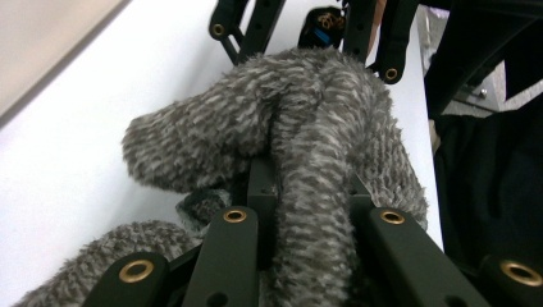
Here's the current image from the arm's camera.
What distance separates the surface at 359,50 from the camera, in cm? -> 11.8 cm
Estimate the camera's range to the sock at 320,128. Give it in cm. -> 7.7 cm
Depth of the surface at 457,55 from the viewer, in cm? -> 40.8 cm
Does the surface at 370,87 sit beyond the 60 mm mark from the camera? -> yes
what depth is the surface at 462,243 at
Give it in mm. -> 253 mm
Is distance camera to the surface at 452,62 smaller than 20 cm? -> no
